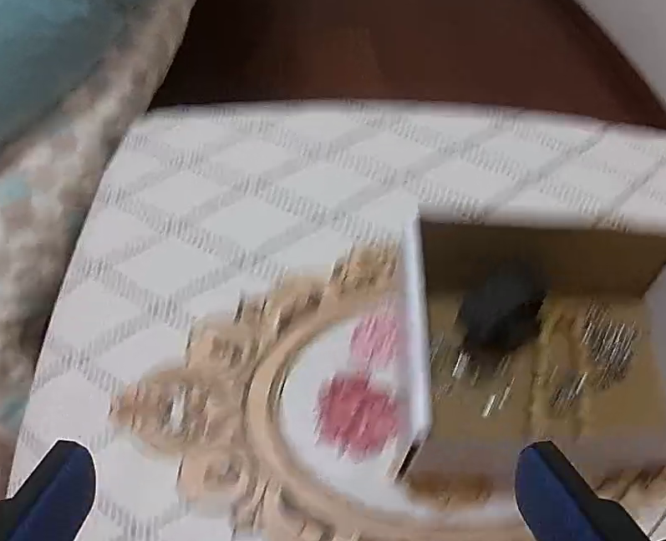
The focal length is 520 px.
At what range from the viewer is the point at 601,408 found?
26.0cm

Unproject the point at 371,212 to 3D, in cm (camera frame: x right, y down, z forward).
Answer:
(2.6, -3.9, 34.7)

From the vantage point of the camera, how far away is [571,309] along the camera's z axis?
0.297 meters

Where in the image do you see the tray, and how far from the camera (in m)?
(265, 455), 0.250 m

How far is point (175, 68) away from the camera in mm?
1248

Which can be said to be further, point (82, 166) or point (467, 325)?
point (82, 166)

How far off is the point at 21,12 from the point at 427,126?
1.159 ft

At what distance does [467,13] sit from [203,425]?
157.3 centimetres

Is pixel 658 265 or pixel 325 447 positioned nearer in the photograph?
pixel 325 447

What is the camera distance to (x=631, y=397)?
0.863ft

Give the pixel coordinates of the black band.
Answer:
(503, 309)

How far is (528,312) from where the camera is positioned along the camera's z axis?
276 mm

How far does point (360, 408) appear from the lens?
266mm

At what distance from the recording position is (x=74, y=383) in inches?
10.62

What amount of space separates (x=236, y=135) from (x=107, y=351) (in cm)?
20.1

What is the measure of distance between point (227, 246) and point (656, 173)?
0.365 metres

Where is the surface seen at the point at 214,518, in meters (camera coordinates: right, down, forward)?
(-0.058, 0.123, 0.229)

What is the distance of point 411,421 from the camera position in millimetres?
195

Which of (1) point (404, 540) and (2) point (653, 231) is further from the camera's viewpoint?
(2) point (653, 231)
